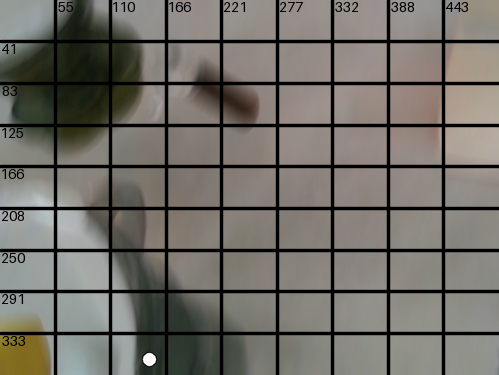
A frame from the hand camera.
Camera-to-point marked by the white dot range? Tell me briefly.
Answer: Somewhere near 16.1cm.
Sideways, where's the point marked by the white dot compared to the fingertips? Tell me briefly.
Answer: My estimate is 4.3cm left.
